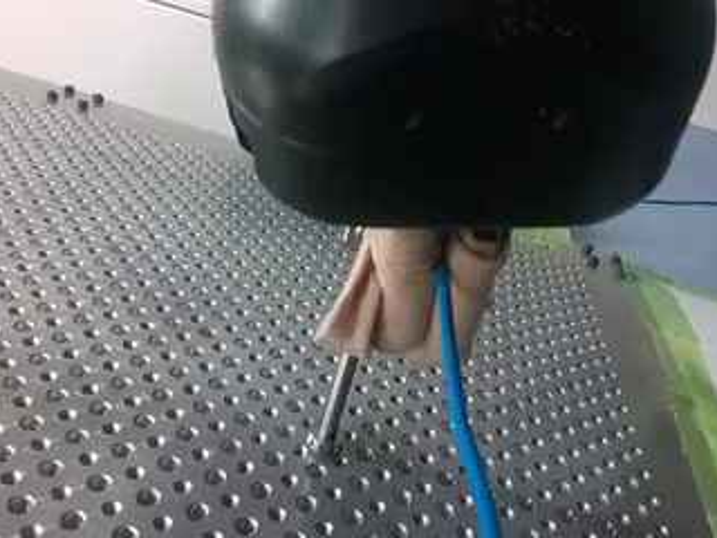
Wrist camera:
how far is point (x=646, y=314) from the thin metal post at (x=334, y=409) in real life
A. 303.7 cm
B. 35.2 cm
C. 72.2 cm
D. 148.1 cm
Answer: B
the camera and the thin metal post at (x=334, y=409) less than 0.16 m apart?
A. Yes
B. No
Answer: B
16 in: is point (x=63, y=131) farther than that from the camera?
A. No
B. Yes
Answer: B
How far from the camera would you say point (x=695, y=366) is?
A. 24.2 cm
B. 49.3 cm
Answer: B
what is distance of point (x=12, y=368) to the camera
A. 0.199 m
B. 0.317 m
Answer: B
